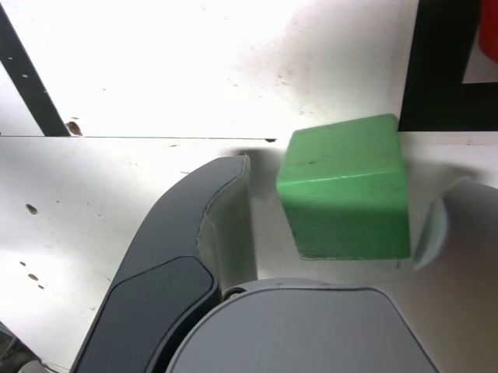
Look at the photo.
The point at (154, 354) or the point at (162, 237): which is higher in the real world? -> It's the point at (154, 354).
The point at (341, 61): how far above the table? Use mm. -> It's 0 millimetres up.
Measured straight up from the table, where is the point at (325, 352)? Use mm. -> It's 96 millimetres up.
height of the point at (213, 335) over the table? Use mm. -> Its height is 96 millimetres.
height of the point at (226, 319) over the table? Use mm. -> Its height is 93 millimetres.
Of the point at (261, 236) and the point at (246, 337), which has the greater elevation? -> It's the point at (246, 337).
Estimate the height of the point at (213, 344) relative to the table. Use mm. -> Its height is 98 millimetres.
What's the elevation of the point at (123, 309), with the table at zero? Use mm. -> It's 94 millimetres up.
